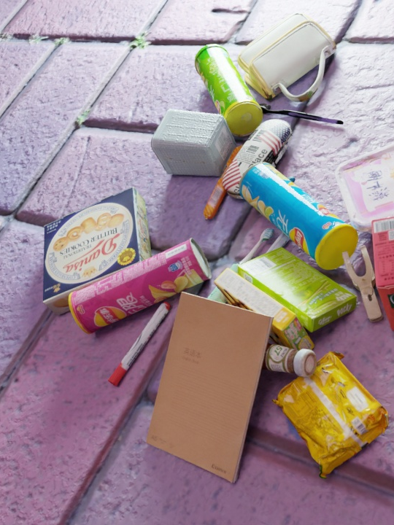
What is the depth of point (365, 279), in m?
0.901
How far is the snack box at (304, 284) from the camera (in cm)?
93.0
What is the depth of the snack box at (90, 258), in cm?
112.8
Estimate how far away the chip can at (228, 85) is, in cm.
123.4
